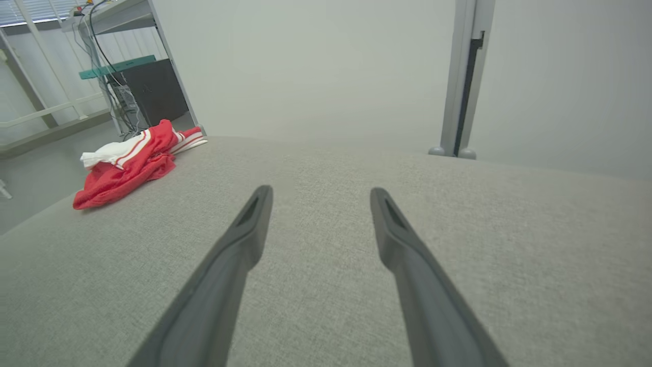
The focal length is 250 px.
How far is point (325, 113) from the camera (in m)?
0.735
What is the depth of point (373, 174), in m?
0.329
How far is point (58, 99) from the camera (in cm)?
213.7
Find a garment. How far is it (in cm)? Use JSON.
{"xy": [127, 162], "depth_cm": 38.2}
